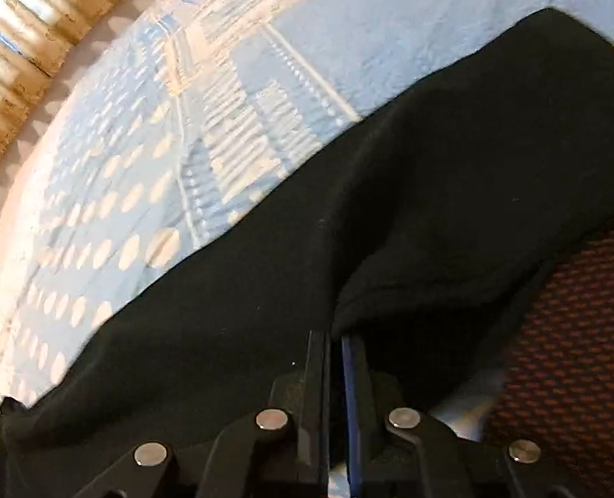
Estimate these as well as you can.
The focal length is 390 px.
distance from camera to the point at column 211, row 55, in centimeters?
Close to 40.7 cm.
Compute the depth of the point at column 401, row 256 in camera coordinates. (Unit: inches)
I'd estimate 5.4 in.
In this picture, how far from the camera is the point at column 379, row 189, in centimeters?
Approximately 15.4 cm.
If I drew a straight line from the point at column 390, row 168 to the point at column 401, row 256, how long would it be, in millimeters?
40 mm
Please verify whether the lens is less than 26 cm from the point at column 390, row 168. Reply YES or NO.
YES.
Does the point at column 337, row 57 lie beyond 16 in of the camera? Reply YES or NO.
NO.
